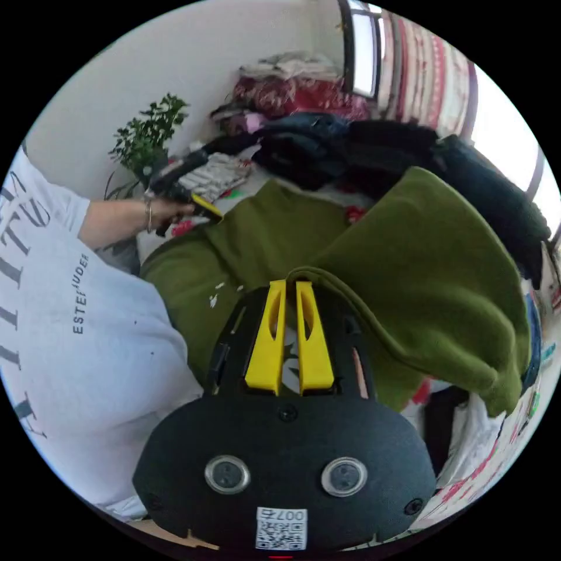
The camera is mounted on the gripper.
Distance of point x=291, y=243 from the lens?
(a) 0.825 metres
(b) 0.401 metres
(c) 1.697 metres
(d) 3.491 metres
b
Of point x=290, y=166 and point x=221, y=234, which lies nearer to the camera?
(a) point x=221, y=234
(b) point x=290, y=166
a
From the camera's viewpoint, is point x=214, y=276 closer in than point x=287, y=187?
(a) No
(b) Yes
b
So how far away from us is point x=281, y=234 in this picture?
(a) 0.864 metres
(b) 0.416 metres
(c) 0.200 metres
b
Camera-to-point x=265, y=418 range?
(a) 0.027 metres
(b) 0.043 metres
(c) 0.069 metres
b
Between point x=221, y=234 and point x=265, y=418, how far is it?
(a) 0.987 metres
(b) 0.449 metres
b
